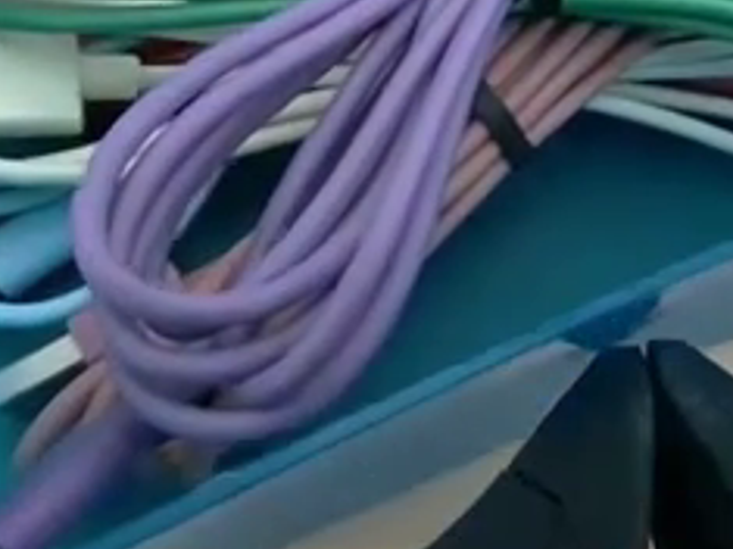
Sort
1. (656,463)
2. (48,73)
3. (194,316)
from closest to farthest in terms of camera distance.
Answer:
(656,463)
(194,316)
(48,73)

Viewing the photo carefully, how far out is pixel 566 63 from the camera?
0.149 metres

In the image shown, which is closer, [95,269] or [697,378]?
[697,378]

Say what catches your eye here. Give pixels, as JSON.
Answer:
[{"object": "purple bundled cable", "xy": [347, 138]}]

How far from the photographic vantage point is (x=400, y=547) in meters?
0.160

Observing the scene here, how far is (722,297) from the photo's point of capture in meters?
0.125

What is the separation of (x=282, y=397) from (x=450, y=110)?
4.2 centimetres

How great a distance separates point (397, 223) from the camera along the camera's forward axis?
0.128 metres

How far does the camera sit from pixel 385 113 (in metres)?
0.132

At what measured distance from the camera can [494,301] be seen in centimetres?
17.2

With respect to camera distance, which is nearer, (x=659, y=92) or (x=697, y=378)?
(x=697, y=378)

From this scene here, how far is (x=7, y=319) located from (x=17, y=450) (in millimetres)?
19

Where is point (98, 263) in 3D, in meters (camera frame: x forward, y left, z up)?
(0.126, 0.031, 0.002)

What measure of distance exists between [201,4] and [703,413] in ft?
0.317

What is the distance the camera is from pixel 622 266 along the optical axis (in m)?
0.173

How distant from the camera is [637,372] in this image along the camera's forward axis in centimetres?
9.2

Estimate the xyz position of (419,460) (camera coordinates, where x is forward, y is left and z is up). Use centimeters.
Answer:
(13.9, -0.8, -2.5)

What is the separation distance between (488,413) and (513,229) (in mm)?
55
